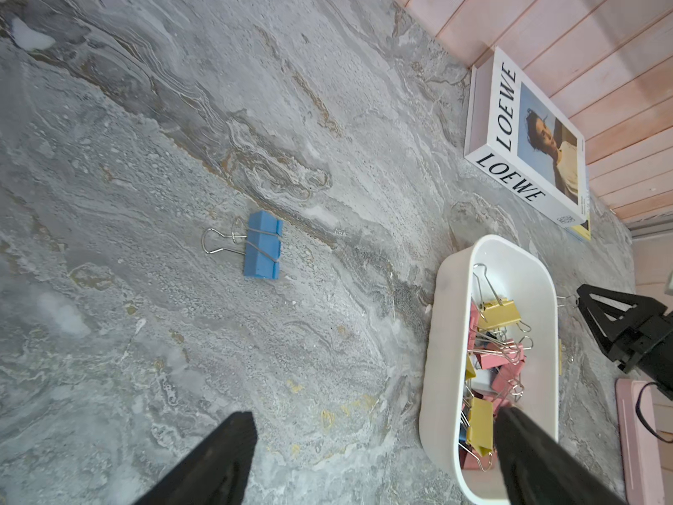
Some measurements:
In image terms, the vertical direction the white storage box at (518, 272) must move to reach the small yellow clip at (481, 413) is down.
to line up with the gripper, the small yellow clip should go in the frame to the left.
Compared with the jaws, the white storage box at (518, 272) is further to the right in the image.
